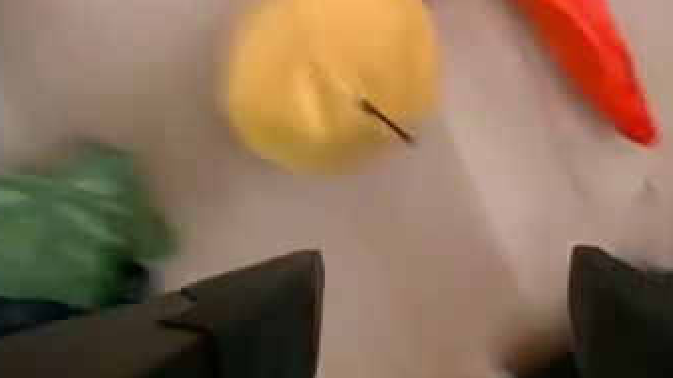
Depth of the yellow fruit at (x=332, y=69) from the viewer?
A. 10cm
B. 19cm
B
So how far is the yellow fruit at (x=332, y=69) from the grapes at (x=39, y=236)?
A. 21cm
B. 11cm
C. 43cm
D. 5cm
B
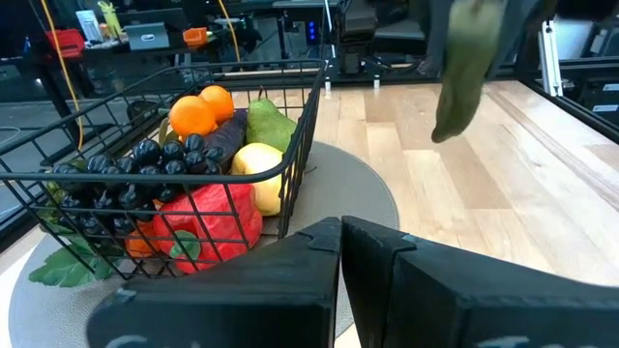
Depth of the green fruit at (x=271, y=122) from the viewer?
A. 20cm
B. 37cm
B
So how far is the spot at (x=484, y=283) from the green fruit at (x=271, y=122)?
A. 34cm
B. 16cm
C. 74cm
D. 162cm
A
